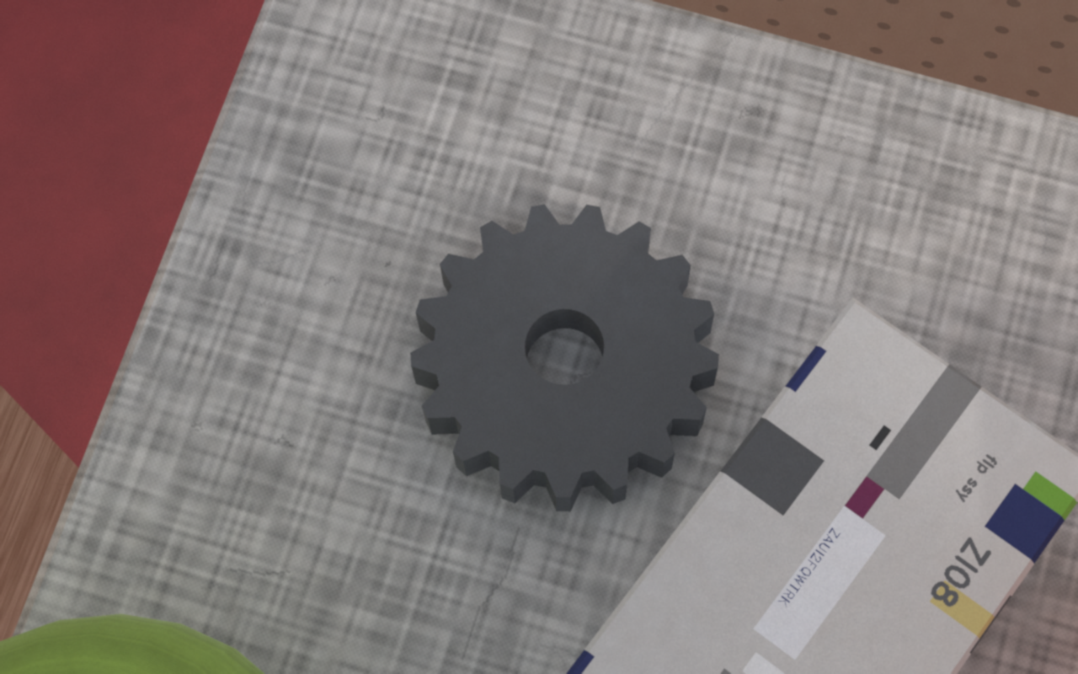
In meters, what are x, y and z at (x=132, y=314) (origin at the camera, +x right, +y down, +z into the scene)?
(-0.247, -0.014, 1.215)

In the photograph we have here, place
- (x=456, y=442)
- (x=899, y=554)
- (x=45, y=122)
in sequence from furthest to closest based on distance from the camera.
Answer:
(x=45, y=122) > (x=456, y=442) > (x=899, y=554)

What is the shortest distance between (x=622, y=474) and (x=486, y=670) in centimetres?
3.8

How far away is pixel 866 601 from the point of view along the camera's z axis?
28.6 centimetres

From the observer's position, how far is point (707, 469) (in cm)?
33.2

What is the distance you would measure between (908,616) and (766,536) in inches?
0.90

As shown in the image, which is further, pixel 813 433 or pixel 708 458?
pixel 708 458

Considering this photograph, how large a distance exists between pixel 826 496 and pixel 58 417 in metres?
0.963

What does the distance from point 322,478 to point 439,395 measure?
0.083ft

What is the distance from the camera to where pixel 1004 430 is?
0.293 meters

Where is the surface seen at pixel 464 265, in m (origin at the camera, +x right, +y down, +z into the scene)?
(-0.012, -0.012, 0.333)

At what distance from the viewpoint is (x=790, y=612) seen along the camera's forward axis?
0.937 ft

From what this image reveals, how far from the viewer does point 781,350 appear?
13.32 inches

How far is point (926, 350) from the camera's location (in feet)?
0.977

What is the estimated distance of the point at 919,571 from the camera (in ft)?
0.942

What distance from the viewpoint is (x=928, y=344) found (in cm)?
33.8

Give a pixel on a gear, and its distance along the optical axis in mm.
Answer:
[588,411], 325 mm

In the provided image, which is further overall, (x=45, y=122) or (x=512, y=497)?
(x=45, y=122)
